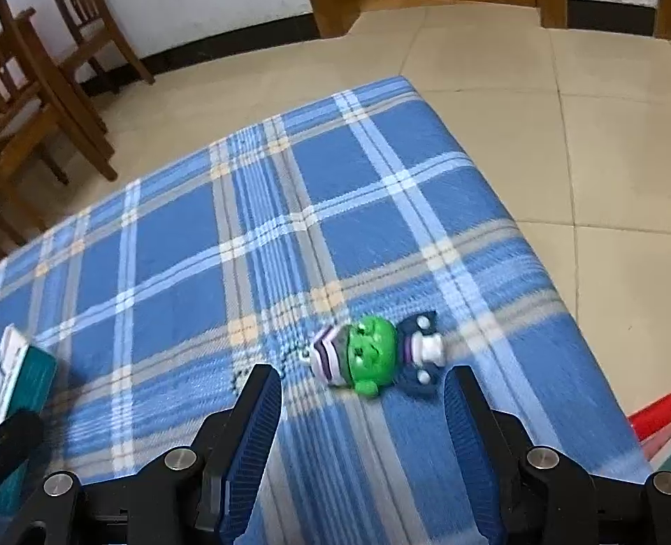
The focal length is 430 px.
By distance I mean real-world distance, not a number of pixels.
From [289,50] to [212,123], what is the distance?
0.50 metres

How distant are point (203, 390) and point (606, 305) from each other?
2.448 feet

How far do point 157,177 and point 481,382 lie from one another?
0.778 feet

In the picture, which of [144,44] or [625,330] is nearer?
[625,330]

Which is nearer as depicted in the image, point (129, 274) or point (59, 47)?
point (129, 274)

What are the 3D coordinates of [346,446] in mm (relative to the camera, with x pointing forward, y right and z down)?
(134, 3, 57)

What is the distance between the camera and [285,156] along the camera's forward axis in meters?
0.24

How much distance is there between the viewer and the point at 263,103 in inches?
56.25

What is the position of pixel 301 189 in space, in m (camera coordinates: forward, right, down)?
(0.215, -0.017, -0.041)

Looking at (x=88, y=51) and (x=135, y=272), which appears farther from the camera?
(x=88, y=51)

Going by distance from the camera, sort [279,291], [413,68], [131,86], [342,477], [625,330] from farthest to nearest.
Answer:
[131,86] > [413,68] > [625,330] > [279,291] > [342,477]

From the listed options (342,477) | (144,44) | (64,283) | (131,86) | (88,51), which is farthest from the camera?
(131,86)

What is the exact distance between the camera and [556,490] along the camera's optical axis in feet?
0.20

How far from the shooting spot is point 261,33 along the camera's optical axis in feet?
5.50

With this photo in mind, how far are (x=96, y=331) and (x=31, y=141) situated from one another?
1323 millimetres

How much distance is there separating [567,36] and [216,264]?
155.4cm

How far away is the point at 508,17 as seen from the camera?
136.3cm

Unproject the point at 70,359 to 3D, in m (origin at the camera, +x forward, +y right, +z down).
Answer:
(0.198, -0.143, 0.047)

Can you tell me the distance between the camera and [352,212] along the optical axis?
19.5cm

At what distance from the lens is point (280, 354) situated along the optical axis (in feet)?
0.53

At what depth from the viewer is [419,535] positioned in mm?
110

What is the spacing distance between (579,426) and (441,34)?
1607mm

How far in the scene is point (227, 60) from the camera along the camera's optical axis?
1.79 m
